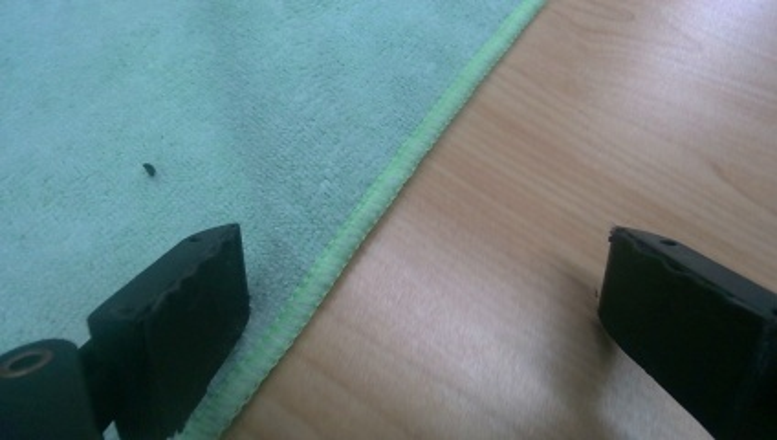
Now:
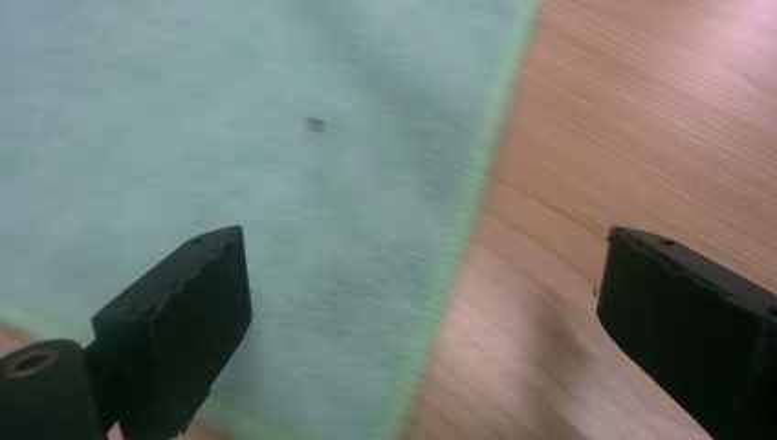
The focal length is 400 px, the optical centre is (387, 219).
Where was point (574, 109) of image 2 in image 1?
[504, 227]
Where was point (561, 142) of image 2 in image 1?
[486, 282]
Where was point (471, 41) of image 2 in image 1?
[372, 126]
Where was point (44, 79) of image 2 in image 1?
out of view
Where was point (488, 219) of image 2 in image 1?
[378, 420]
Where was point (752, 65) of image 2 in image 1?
[724, 153]
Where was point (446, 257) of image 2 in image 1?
out of view
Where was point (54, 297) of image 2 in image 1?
out of view
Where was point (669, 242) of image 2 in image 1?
on the gripper
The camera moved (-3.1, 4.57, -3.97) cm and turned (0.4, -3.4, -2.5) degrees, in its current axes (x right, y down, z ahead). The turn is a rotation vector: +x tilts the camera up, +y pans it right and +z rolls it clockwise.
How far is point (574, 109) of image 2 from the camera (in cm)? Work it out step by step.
Same point in image 1: (504, 227)
Lens distortion: small
With the camera's turn undone = (504, 227) rotated by (-0.4, 3.4, 2.5) degrees = (530, 236)
Disparity in y = 236 - 109 = 127 px
Pixels from centre = 236 - 219 = 17 px
Depth = (focal length * move down - pixels from centre * move ahead) / disparity = (400 * 4.57 - 17 * (-3.97)) / 127 = (1828 - (-67.49)) / 127 = 1895.49 / 127 = 14.9 cm
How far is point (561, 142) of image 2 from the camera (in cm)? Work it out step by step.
Same point in image 1: (486, 282)
Lens distortion: small
With the camera's turn undone = (486, 282) rotated by (-0.4, 3.4, 2.5) degrees = (509, 291)
Disparity in y = 291 - 142 = 149 px
Pixels from centre = 291 - 219 = 72 px
Depth = (focal length * move down - pixels from centre * move ahead) / disparity = (400 * 4.57 - 72 * (-3.97)) / 149 = (1828 - (-285.84)) / 149 = 2113.84 / 149 = 14.2 cm
